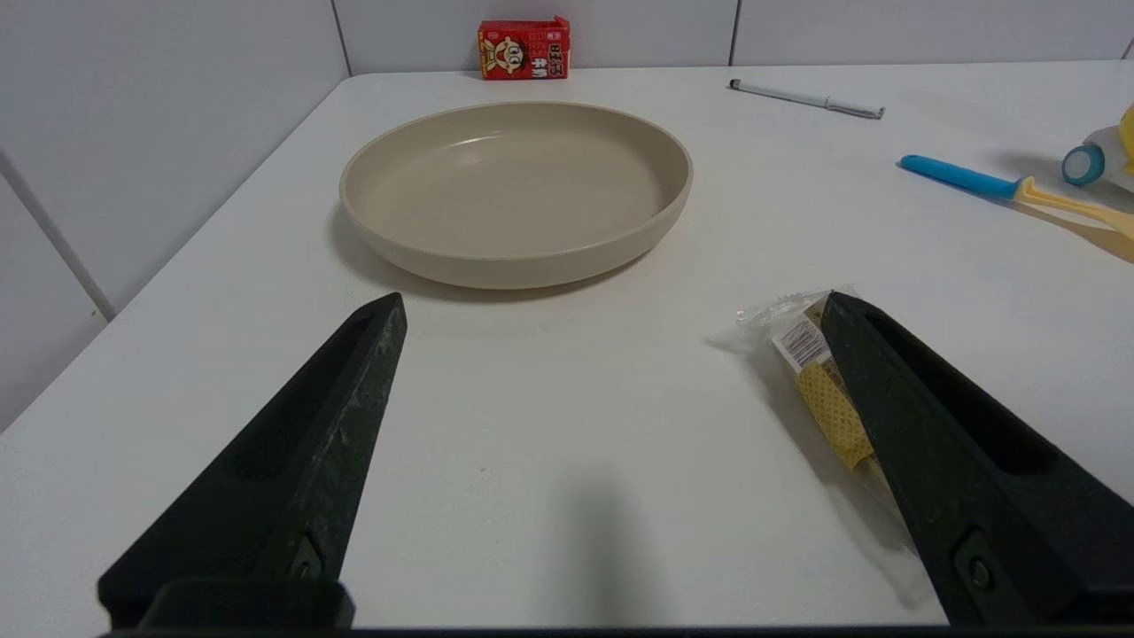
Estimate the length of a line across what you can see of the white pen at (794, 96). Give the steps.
Actual size ~ 13.7 cm
Edges: (729, 84), (882, 114)
Size in the image = sqrt((882 - 729)**2 + (114 - 84)**2) = 156 px
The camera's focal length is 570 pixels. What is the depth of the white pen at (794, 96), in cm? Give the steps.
Depth = focal length * actual size / size in the image = 570 * 13.7 / 156 = 50.1 cm
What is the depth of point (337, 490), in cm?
8.2
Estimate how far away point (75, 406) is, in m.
0.259
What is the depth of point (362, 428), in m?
0.094
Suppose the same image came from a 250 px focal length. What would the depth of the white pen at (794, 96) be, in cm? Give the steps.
Depth = focal length * actual size / size in the image = 250 * 13.7 / 156 = 22.0 cm
